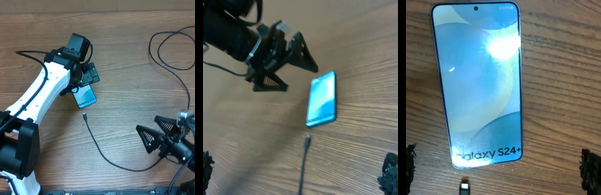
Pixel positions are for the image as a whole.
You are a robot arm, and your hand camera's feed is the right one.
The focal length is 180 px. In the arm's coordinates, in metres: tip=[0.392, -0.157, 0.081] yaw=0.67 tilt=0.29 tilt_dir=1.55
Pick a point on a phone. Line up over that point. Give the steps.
Phone: at (479, 81)
Where the gripper would land: (482, 113)
Gap right in the image ≈ -0.002 m
Gap up in the image ≈ 0.031 m
Image right, in the arm's axes = (cos(yaw), sin(yaw)) = (cos(0.67), sin(0.67)) = (0.784, 0.621)
Image up, in the arm's axes = (-sin(yaw), cos(yaw)) = (-0.621, 0.784)
Move = gap right * image right + gap up * image up = -0.002 * (0.784, 0.621) + 0.031 * (-0.621, 0.784) = (-0.021, 0.023) m
Goal = tip + move = (0.392, -0.157) + (-0.021, 0.023) = (0.371, -0.134) m
Distance to move = sqrt((-0.021)^2 + 0.023^2) = 0.031 m
Lined up to begin with (within 0.02 m)? 0.031 >= 0.02, so no
